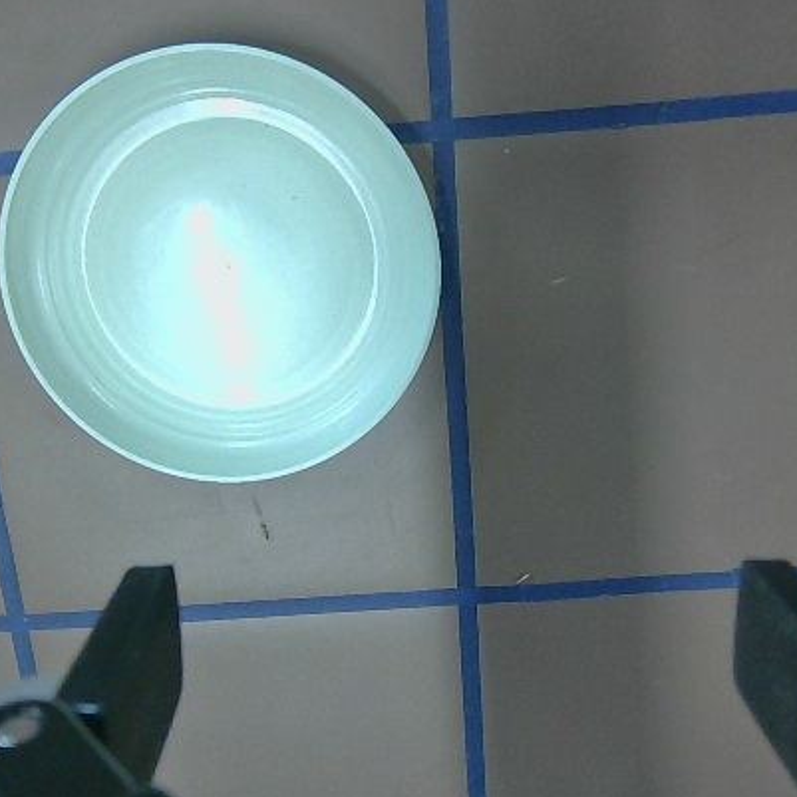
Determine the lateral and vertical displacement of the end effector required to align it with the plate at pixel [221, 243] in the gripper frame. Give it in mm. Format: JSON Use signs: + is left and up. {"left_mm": 95, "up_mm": 35}
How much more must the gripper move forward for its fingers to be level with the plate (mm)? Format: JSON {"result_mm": 277}
